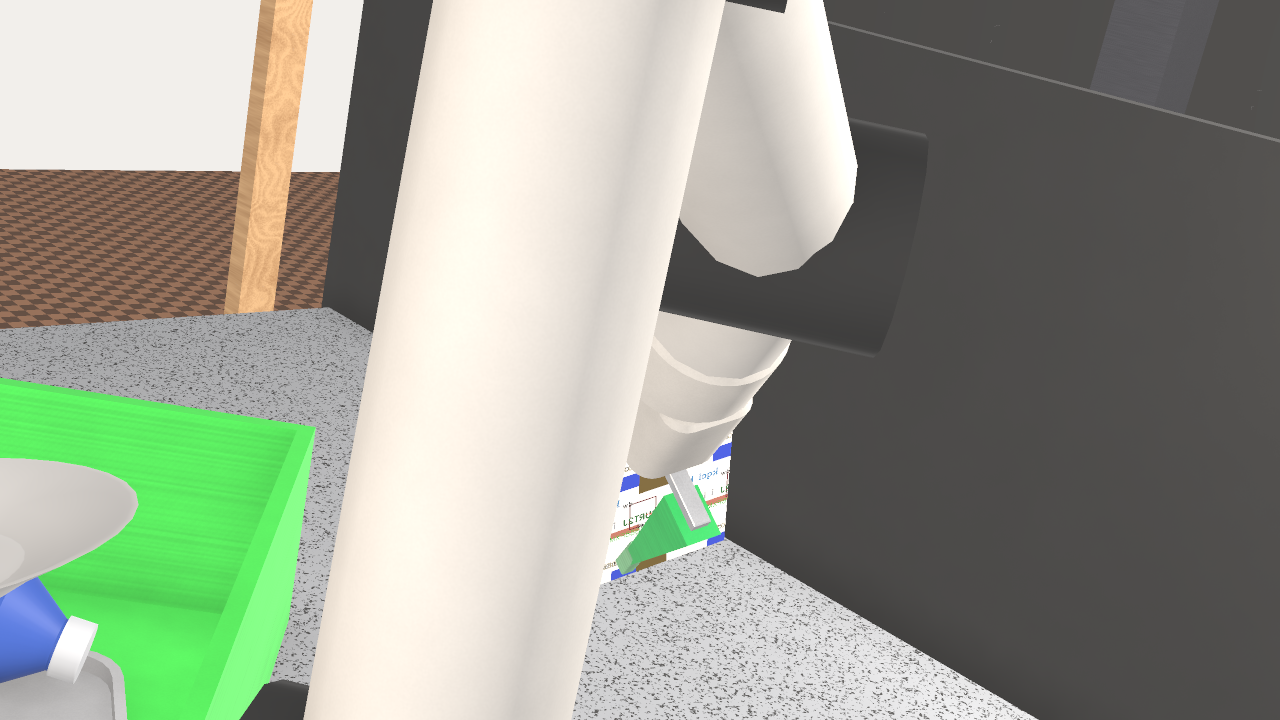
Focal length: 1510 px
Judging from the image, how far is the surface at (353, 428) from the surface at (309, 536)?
0.196m.
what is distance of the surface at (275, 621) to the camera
0.776m.
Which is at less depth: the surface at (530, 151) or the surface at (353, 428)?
The surface at (530, 151).
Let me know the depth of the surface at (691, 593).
0.998m.
